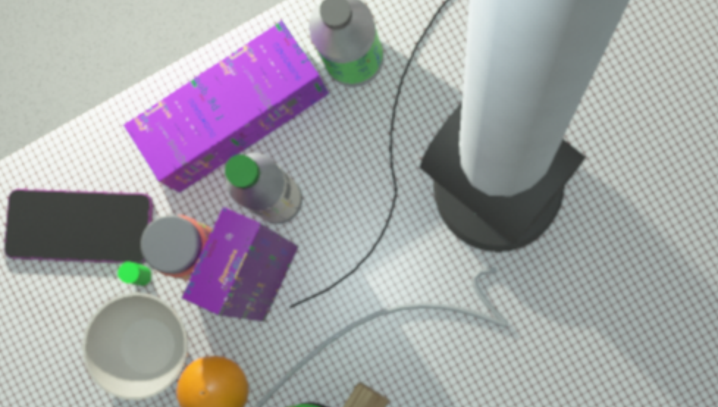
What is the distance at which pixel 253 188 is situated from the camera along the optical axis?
865 mm

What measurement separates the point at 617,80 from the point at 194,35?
110.1 cm

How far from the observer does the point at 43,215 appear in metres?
1.028

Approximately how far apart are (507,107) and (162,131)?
19.65 inches

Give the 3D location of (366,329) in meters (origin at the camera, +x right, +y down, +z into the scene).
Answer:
(0.008, 0.134, 0.973)

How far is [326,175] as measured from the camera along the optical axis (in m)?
1.005

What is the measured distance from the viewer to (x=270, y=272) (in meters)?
0.923

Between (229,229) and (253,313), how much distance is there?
0.135 meters

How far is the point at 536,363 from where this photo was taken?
946 mm

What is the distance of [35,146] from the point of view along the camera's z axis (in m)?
1.050

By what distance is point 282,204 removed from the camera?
3.048 feet

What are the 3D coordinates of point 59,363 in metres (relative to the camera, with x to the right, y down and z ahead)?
(-0.323, 0.173, 1.008)

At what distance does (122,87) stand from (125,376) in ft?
3.326

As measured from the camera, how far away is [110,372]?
3.214ft

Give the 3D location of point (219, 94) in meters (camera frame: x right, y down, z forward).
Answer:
(-0.142, -0.110, 0.959)

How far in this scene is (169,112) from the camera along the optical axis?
962 mm
